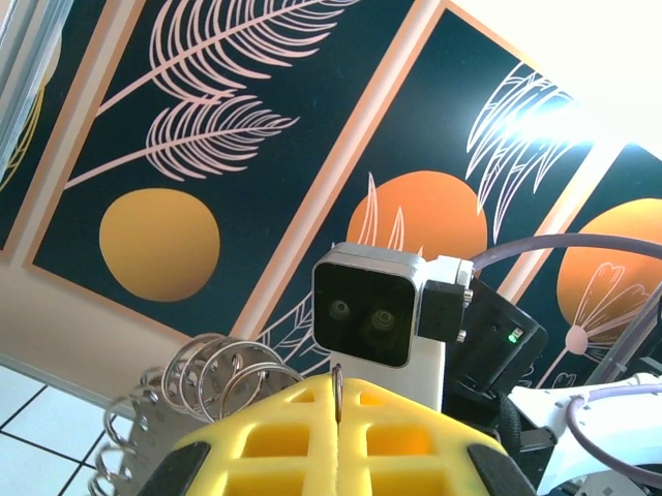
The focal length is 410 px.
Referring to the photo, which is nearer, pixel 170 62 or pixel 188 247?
pixel 170 62

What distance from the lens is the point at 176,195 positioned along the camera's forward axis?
59.8 centimetres

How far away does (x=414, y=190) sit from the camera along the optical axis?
0.622 m

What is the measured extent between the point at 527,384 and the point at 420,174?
429 millimetres

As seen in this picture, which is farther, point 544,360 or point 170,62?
point 544,360

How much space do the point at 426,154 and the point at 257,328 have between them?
1.238ft

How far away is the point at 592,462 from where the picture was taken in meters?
0.299

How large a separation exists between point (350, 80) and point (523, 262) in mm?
399

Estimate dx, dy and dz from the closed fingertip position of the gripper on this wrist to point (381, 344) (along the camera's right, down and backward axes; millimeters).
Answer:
(20, 4, -71)

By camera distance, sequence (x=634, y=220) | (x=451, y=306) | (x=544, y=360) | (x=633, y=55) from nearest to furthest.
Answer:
(x=451, y=306), (x=633, y=55), (x=634, y=220), (x=544, y=360)

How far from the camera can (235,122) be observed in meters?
0.579

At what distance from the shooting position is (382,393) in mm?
82

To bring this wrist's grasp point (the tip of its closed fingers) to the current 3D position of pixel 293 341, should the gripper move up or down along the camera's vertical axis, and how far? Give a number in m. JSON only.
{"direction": "down", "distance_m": 0.115}

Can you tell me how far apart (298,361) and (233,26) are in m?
0.509

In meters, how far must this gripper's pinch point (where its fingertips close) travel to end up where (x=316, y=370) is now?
0.614

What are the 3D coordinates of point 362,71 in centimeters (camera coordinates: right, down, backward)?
(4.7, -25.1, -57.3)

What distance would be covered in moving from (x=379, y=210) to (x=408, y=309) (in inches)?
18.90

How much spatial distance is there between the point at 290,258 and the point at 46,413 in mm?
380

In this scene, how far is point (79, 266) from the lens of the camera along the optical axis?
0.612 meters

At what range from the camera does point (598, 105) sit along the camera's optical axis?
61.0 cm

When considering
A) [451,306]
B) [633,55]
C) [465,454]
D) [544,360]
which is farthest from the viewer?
[544,360]

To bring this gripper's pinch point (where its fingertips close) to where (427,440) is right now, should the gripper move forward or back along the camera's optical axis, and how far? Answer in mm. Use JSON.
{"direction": "back", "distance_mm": 26}

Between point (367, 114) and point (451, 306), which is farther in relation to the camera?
point (367, 114)

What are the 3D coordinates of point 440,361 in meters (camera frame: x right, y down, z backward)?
(0.046, 0.046, -0.168)

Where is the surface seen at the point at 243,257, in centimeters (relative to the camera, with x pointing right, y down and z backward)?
(-13.1, 1.1, -62.9)

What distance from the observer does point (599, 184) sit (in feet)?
2.101

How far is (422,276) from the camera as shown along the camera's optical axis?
0.158 meters
